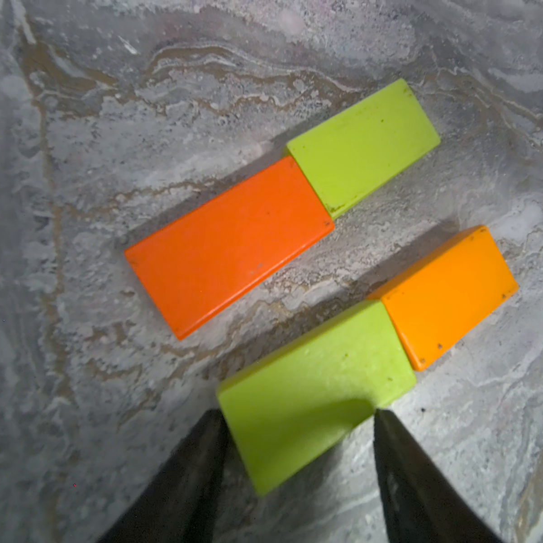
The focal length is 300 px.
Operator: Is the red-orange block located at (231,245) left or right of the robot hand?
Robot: Left, as far as I can tell.
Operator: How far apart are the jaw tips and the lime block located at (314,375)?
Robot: Approximately 0.020 m.
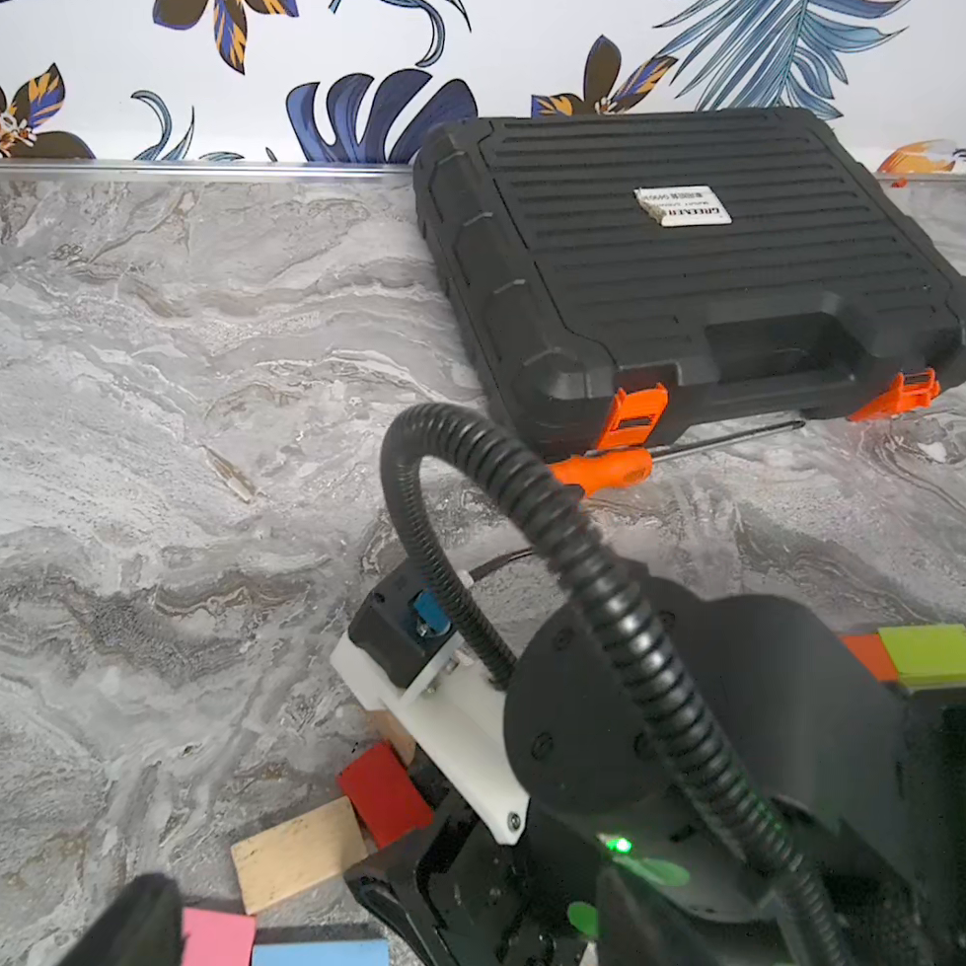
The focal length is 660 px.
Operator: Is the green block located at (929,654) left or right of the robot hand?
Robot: Right, as far as I can tell.
